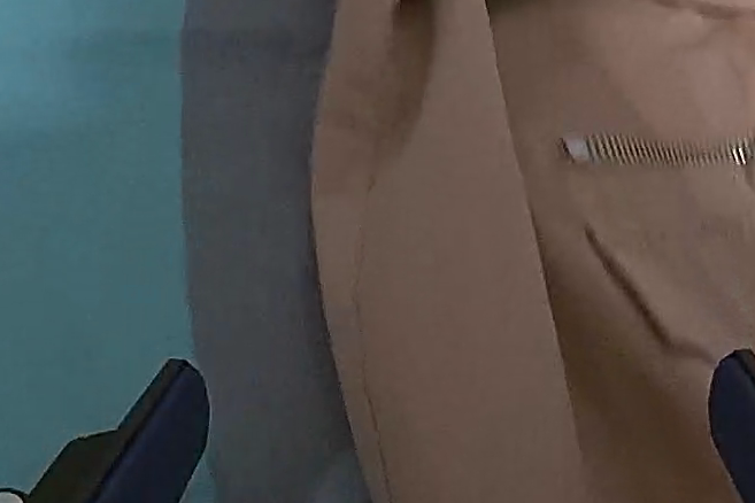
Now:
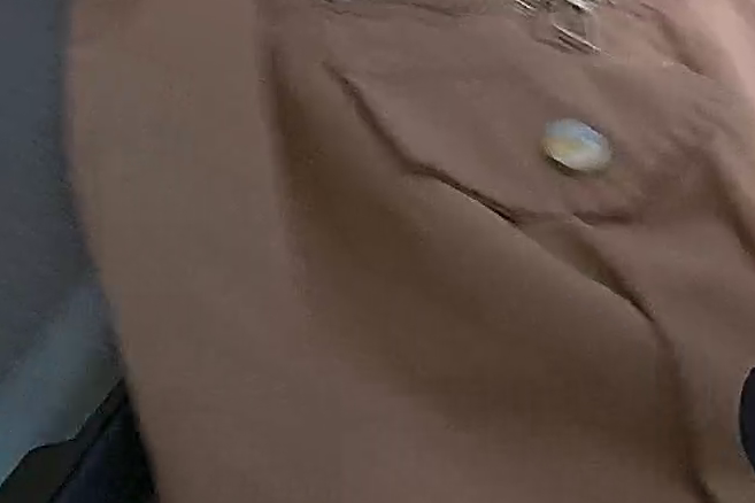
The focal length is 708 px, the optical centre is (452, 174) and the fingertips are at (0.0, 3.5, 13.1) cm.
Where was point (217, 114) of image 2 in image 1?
[494, 293]
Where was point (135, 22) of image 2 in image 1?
[387, 178]
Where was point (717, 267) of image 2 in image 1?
out of view
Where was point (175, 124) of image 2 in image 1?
[450, 301]
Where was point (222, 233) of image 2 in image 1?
[507, 417]
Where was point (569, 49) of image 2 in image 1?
out of view
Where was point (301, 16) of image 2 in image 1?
[548, 174]
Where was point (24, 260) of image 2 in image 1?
[279, 424]
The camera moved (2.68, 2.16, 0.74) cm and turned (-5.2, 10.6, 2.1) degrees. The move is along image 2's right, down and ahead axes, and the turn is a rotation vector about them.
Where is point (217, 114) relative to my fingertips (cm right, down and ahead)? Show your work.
Match in image 1: (494, 293)
Lens distortion: small
Without the rotation = (494, 293) rotated by (5.2, -10.6, -2.1) degrees = (366, 229)
Disparity in x = 366 - 217 = 149 px
Pixels from centre = 366 - 452 = -86 px
Depth = (focal length * move right - pixels from centre * move ahead) / disparity = (708 * 2.68 - (-86) * 0.74) / 149 = (1897.44 - (-63.64)) / 149 = 1961.08 / 149 = 13.2 cm
Right of the camera ≈ -4.6 cm
Down from the camera ≈ -1.2 cm
Offset = (right, down, depth) - fingertips = (-4.6, -1.2, 13.2) - (0.0, 3.5, 13.1) = (-4.6, -4.7, 0.1) cm
Is that point where the fingertips would close? no
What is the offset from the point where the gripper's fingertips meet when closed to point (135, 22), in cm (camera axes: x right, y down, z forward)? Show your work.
Match in image 1: (387, 178)
Lens distortion: too large to triangulate
Estimated depth ≈ 14.1 cm
Right of the camera ≈ -6.9 cm
Down from the camera ≈ -3.3 cm
Offset = (right, down, depth) - fingertips = (-6.9, -3.3, 14.1) - (0.0, 3.5, 13.1) = (-6.9, -6.8, 1.0) cm
Is that point where the fingertips would close? no
